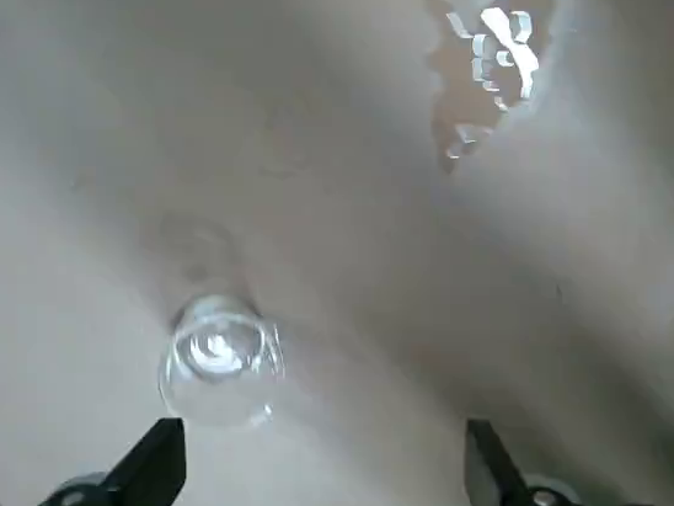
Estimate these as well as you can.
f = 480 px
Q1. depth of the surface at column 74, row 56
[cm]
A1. 42.9 centimeters.

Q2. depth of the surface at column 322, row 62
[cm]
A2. 48.7 centimeters.

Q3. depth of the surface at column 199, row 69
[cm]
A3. 45.7 centimeters.

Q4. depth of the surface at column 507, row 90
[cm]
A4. 54.4 centimeters.

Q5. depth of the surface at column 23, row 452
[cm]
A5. 43.5 centimeters.

